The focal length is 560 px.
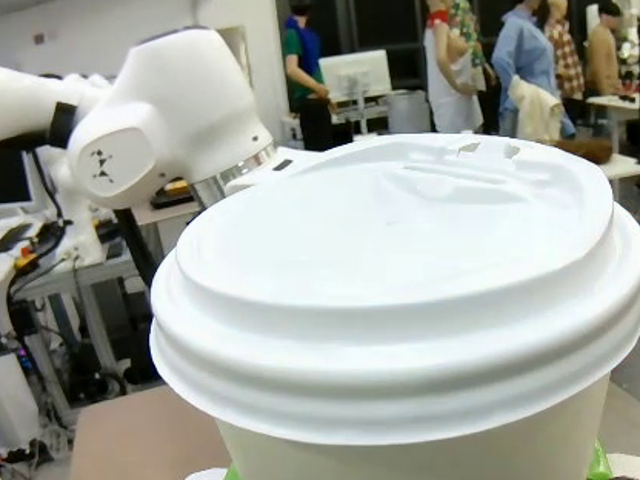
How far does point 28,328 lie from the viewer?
2.047 m

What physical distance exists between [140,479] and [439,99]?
278.6cm

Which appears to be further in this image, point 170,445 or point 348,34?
point 348,34

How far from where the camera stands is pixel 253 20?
5.836 m

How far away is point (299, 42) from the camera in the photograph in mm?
4061

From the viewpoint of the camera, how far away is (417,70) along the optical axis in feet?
20.570

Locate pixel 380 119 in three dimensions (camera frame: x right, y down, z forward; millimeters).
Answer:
(547, -1122, 5095)

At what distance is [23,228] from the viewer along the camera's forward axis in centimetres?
257.2

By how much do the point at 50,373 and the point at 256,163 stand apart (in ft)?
6.660

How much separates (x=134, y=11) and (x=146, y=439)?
222.62 inches

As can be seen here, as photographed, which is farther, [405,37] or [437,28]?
[405,37]

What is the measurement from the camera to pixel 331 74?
4.614 m

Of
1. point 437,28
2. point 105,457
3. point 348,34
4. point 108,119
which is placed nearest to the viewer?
point 108,119

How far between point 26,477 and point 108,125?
2.219 m

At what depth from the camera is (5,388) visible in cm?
205.2

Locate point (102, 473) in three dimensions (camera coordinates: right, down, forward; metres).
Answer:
(-0.327, 0.333, 0.731)

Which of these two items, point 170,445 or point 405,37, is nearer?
point 170,445

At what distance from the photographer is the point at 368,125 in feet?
16.628

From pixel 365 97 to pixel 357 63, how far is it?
0.324 m

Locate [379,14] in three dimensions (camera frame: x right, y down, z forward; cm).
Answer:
(62.6, -258.5, 604.9)

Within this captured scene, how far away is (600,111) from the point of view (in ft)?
12.367

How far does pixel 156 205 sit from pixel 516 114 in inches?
72.55

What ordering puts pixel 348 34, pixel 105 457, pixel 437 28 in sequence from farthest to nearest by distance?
pixel 348 34
pixel 437 28
pixel 105 457
